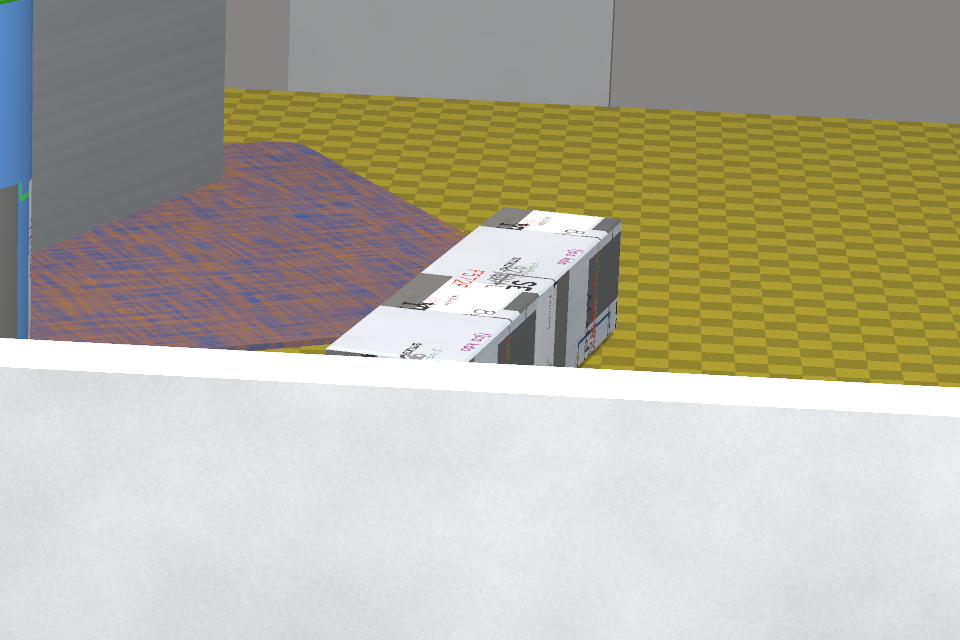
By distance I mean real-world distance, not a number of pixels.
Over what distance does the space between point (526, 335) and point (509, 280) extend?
30 mm

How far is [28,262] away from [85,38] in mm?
180

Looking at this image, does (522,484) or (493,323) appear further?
(493,323)

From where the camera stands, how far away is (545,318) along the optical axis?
1091mm

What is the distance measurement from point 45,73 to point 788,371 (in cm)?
28.5

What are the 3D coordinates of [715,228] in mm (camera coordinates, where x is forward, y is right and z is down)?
(1340, 88, -34)

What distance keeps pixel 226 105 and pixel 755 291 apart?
34.4cm

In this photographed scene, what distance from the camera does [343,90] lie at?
12.296 ft

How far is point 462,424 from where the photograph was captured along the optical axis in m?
0.684

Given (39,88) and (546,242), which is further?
(39,88)

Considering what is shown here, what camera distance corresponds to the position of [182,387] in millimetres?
685

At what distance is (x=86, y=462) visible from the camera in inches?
27.15

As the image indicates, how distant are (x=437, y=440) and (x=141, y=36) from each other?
642mm

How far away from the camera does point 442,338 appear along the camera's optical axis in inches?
40.49

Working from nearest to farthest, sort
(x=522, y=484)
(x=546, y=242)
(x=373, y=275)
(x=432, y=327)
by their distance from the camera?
(x=522, y=484) → (x=432, y=327) → (x=546, y=242) → (x=373, y=275)

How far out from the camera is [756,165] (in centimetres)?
144.7

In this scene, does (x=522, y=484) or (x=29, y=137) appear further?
(x=29, y=137)

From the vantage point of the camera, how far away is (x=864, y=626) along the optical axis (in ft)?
2.264

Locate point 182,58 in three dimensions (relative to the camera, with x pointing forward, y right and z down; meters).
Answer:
(1.335, -0.110, -0.097)

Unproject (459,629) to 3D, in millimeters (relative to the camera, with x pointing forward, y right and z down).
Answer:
(695, -4, 60)

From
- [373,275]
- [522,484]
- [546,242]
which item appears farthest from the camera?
[373,275]

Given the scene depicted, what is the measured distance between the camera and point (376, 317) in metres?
1.048

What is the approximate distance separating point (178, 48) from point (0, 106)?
0.257 m
